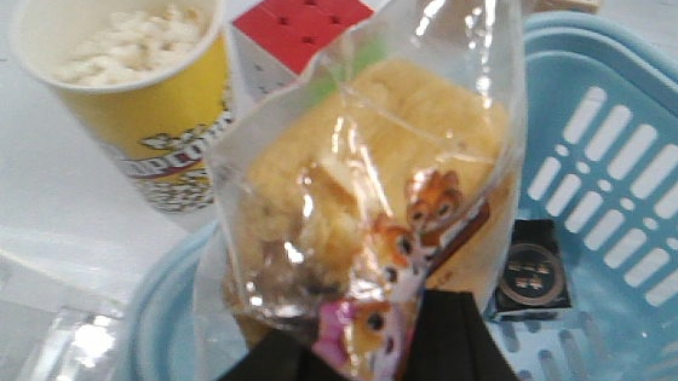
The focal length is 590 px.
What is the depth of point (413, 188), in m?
0.107
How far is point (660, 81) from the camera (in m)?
0.326
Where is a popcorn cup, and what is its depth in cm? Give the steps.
Position in the image: (157, 121)
Endpoints: (85, 126), (223, 0)
Size in pixels = sqrt((223 - 85)^2 + (126 - 0)^2) = 187 px
Actual size ≈ 11.4 cm
Distance from the camera = focal length * actual size / size in pixels = 590 * 11.4 / 187 = 36.0 cm
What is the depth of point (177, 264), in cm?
26.5
